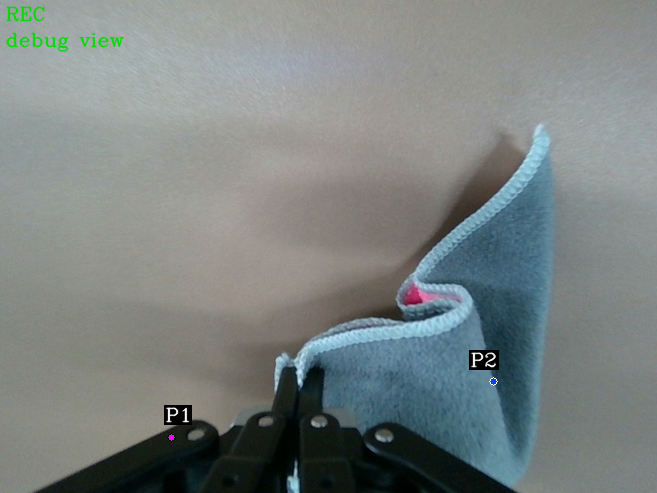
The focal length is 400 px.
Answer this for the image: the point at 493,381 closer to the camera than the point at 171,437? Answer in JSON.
{"estimate": false}
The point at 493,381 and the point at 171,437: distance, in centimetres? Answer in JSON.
{"estimate_cm": 12.8}
